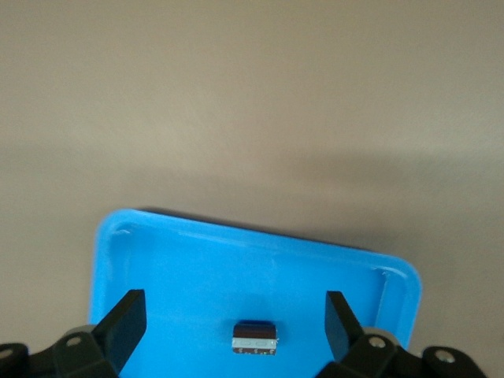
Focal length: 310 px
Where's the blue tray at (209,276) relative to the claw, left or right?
left
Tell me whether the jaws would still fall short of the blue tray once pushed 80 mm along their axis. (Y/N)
Y
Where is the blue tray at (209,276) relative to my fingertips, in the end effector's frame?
left: 40 mm, down: 45 mm, forward: 168 mm
